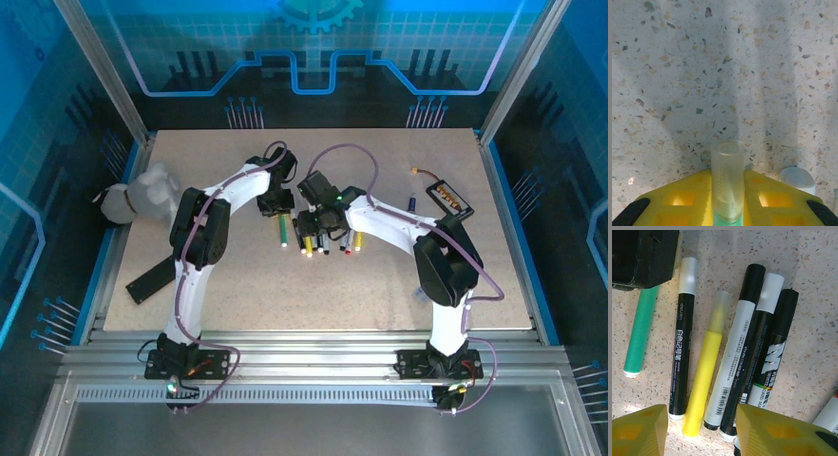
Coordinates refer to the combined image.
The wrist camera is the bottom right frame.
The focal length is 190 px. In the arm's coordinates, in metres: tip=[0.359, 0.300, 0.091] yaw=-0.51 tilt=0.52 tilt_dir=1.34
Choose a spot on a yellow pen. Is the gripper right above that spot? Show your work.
Yellow pen: at (705, 371)
Going straight down, the gripper lands at: (713, 388)
Offset right in the picture ≈ -0.006 m
Offset up in the picture ≈ 0.014 m
Picture right, in the arm's axes = (cos(yaw), sin(yaw)) = (cos(-0.51), sin(-0.51)) = (0.873, -0.488)
Picture up, in the arm's axes = (-sin(yaw), cos(yaw)) = (0.488, 0.873)
Move = offset right × picture right + offset up × picture up = -0.006 × (0.873, -0.488) + 0.014 × (0.488, 0.873) = (0.002, 0.015) m
New position = tip + move = (0.359, 0.300) + (0.002, 0.015) = (0.361, 0.315) m
Length of the move = √(0.002² + 0.015²) = 0.015 m
Lined up (within 0.02 m)? 0.015 < 0.02, so yes
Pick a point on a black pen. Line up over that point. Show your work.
Black pen: at (678, 352)
Going straight down, the gripper lands at: (713, 388)
Offset right in the picture ≈ -0.029 m
Offset up in the picture ≈ 0.031 m
Picture right, in the arm's axes = (cos(yaw), sin(yaw)) = (cos(-0.51), sin(-0.51)) = (0.873, -0.488)
Picture up, in the arm's axes = (-sin(yaw), cos(yaw)) = (0.488, 0.873)
Move = offset right × picture right + offset up × picture up = -0.029 × (0.873, -0.488) + 0.031 × (0.488, 0.873) = (-0.010, 0.041) m
New position = tip + move = (0.359, 0.300) + (-0.010, 0.041) = (0.349, 0.341) m
Length of the move = √((-0.010)² + 0.041²) = 0.042 m
Lined up to begin with (within 0.02 m)? 0.042 ≥ 0.02, so no
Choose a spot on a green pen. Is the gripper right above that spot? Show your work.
Green pen: at (641, 331)
Going straight down, the gripper lands at: (713, 388)
Offset right in the picture ≈ -0.065 m
Offset up in the picture ≈ 0.050 m
Picture right, in the arm's axes = (cos(yaw), sin(yaw)) = (cos(-0.51), sin(-0.51)) = (0.873, -0.488)
Picture up, in the arm's axes = (-sin(yaw), cos(yaw)) = (0.488, 0.873)
Move = offset right × picture right + offset up × picture up = -0.065 × (0.873, -0.488) + 0.050 × (0.488, 0.873) = (-0.032, 0.075) m
New position = tip + move = (0.359, 0.300) + (-0.032, 0.075) = (0.327, 0.375) m
Length of the move = √((-0.032)² + 0.075²) = 0.082 m
Lined up (within 0.02 m)? 0.082 ≥ 0.02, so no
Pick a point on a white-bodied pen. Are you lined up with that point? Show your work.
White-bodied pen: at (733, 366)
Going straight down, the gripper lands at: (713, 388)
Offset right in the picture ≈ 0.018 m
Offset up in the picture ≈ 0.018 m
Picture right, in the arm's axes = (cos(yaw), sin(yaw)) = (cos(-0.51), sin(-0.51)) = (0.873, -0.488)
Picture up, in the arm's axes = (-sin(yaw), cos(yaw)) = (0.488, 0.873)
Move = offset right × picture right + offset up × picture up = 0.018 × (0.873, -0.488) + 0.018 × (0.488, 0.873) = (0.024, 0.007) m
New position = tip + move = (0.359, 0.300) + (0.024, 0.007) = (0.383, 0.307) m
Length of the move = √(0.024² + 0.007²) = 0.025 m
Lined up (within 0.02 m)? 0.025 ≥ 0.02, so no
